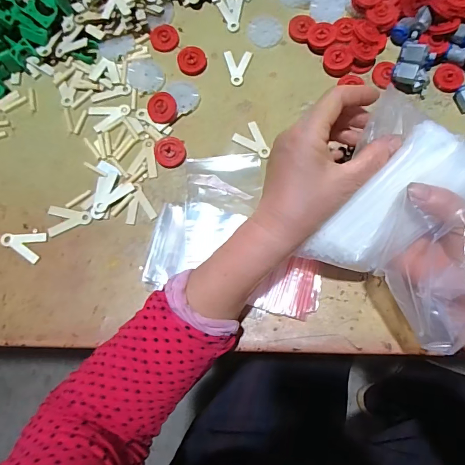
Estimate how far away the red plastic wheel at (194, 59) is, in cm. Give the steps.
Endpoints: (176, 60), (207, 60)
Actual span ≈ 3.4 cm
Apparent span = 207 - 176 = 31 px
Focal length ≈ 370 px
Distance from the camera = focal length * actual span / apparent span = 370 * 3.4 / 31 = 40.6 cm
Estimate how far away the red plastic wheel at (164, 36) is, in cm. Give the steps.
Endpoints: (149, 38), (179, 38)
Actual span ≈ 3.5 cm
Apparent span = 179 - 149 = 30 px
Distance from the camera = focal length * actual span / apparent span = 370 * 3.5 / 30 = 43.2 cm
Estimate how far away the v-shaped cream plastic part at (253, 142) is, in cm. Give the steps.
Endpoints: (234, 133), (269, 154)
Actual span ≈ 4.5 cm
Apparent span = sqrt((269 - 234)^2 + (154 - 133)^2) = 41 px
Distance from the camera = focal length * actual span / apparent span = 370 * 4.5 / 41 = 40.6 cm
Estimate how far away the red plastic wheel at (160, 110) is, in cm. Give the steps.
Endpoints: (162, 91), (162, 124)
Actual span ≈ 3.6 cm
Apparent span = 124 - 91 = 33 px
Distance from the camera = focal length * actual span / apparent span = 370 * 3.6 / 33 = 40.4 cm
